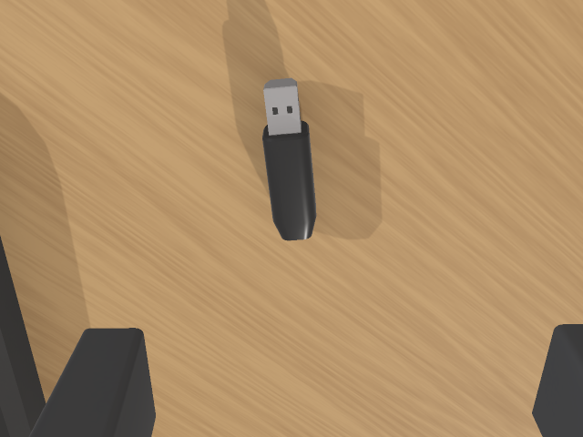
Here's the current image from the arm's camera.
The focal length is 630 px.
The range from the camera to point (381,145) is 16.8cm.
Looking through the camera, the plug at (288,161) is about 15.7cm away.
From the look of it, point (195,170) is 17.3cm from the camera.
